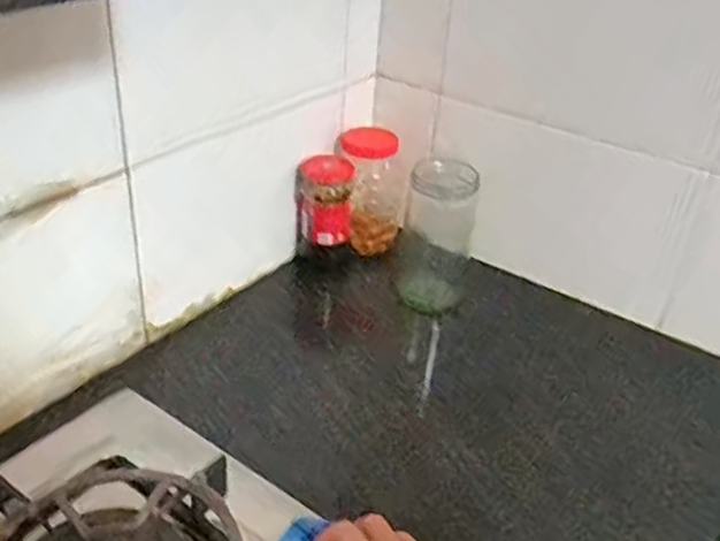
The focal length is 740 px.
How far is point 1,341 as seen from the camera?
2.125 feet

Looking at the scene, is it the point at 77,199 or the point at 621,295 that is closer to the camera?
the point at 77,199

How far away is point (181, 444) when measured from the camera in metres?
0.662

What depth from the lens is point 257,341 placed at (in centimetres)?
92.3

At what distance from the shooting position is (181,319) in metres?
0.846

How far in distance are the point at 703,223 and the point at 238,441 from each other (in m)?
0.603

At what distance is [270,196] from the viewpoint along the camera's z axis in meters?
0.966

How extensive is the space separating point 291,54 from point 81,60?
1.043 ft

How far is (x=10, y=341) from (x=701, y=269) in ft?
2.507

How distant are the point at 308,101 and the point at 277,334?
29.9 centimetres

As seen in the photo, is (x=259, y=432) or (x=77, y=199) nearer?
(x=77, y=199)

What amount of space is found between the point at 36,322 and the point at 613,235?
68.0cm

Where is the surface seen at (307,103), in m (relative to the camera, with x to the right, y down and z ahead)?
(-0.067, -0.214, 0.947)

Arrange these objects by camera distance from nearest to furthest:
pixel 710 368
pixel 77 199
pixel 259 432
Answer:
pixel 77 199 → pixel 710 368 → pixel 259 432

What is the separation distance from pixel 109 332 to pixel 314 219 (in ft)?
0.916

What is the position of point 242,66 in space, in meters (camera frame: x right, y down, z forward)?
(-0.143, -0.247, 0.896)

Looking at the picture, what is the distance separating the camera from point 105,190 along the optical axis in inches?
26.87

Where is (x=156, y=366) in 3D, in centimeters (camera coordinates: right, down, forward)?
(-23.6, 11.1, 86.0)

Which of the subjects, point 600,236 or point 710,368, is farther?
point 600,236

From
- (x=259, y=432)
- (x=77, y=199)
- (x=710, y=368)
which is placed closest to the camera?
(x=77, y=199)

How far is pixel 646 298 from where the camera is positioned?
0.980 m

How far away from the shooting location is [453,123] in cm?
100.9

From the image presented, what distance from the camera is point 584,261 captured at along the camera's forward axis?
1.016m
